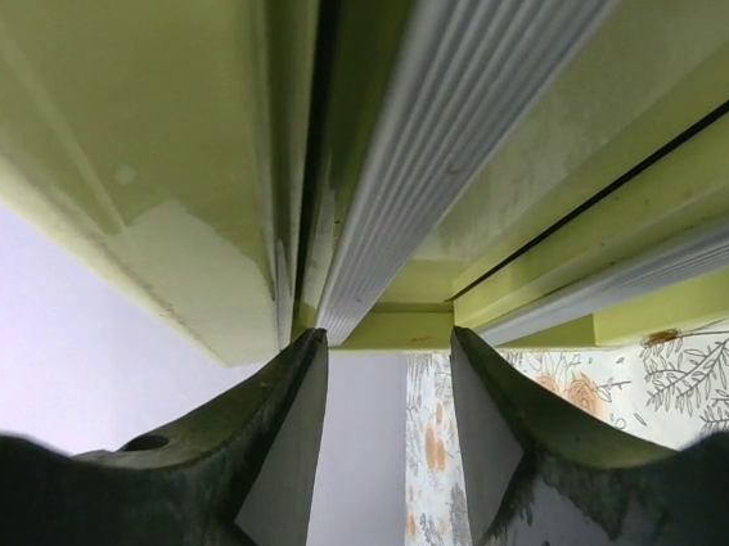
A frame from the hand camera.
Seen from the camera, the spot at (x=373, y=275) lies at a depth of 5 inches.
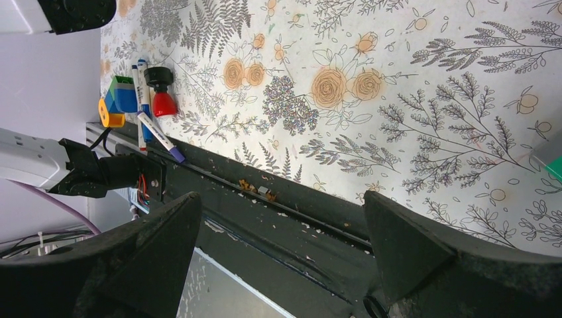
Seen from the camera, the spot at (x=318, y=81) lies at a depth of 12 inches.
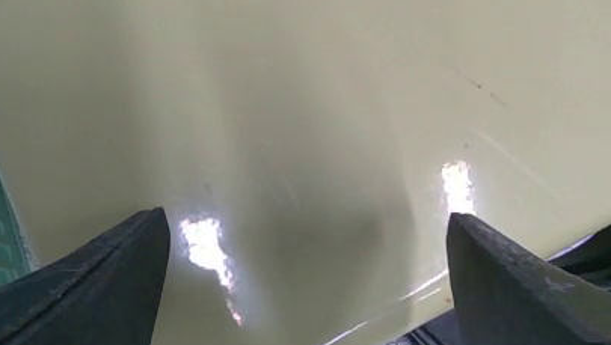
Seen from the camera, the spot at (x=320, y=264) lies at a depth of 6 inches.
